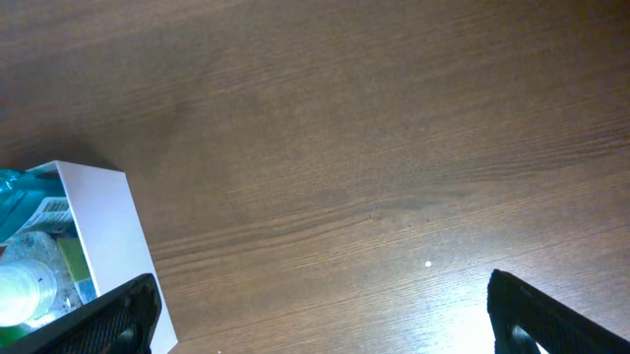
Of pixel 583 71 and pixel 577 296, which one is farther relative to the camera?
pixel 583 71

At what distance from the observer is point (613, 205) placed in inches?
13.26

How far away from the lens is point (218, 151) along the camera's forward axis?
0.345 m

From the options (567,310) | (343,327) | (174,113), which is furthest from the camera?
(174,113)

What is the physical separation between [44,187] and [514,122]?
446 mm

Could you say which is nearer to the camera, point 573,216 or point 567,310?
point 567,310

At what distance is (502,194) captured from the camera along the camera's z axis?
33.9cm

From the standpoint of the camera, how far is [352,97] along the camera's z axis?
350mm

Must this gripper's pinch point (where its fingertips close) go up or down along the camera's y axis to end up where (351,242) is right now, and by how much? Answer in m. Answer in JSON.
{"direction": "down", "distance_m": 0.035}

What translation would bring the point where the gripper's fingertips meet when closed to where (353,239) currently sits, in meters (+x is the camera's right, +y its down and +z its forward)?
(0.044, 0.032, 0.241)

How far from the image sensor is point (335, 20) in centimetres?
35.8

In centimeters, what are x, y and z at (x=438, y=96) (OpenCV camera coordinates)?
(13.9, -8.7, 34.9)

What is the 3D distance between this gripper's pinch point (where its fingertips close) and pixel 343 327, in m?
0.265

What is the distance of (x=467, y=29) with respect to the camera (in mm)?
356

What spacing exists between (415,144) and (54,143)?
15.55 inches

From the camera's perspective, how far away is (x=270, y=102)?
0.350 m

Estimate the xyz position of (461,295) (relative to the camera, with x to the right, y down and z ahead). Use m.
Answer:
(0.155, 0.124, 0.329)

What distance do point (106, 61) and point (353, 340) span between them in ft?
1.332

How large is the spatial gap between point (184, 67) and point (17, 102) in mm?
190

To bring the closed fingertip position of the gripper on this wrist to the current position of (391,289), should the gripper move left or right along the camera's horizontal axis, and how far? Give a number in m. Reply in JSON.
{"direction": "right", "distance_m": 0.082}

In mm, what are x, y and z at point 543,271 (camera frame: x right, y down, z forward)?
(243, 100, 331)

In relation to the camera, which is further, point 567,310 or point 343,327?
point 343,327

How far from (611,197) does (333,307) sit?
0.319 meters

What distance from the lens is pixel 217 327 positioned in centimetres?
32.9

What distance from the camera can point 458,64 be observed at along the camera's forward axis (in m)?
0.353

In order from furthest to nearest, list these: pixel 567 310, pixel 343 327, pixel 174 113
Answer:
pixel 174 113 > pixel 343 327 > pixel 567 310

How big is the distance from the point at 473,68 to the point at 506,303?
334 millimetres
